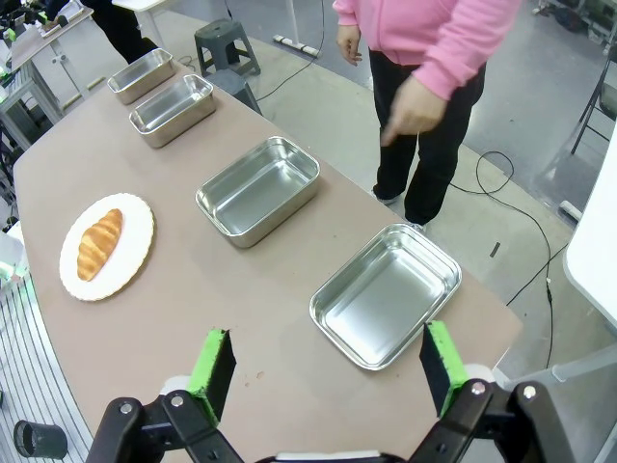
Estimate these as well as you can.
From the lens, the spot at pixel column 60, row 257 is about 580 mm away.
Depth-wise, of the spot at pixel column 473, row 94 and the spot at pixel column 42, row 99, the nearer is the spot at pixel column 473, row 94.
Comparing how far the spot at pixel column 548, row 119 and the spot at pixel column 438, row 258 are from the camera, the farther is the spot at pixel column 548, row 119.
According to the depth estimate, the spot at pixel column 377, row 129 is 1892 mm from the camera.
